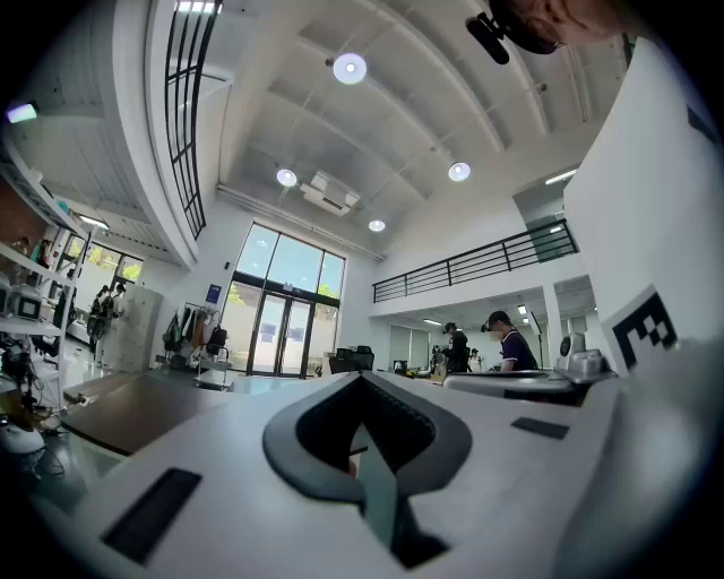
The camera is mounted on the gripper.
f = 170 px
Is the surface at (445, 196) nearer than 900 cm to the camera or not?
yes
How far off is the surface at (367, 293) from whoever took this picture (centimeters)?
Around 613.7 cm.
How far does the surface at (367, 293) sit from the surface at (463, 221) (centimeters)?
Best guess: 385.4 cm.
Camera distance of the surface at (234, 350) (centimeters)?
345.7 cm or so.
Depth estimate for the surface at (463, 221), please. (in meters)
It's 3.991 m away.
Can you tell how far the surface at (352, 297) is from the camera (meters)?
About 5.721 m.
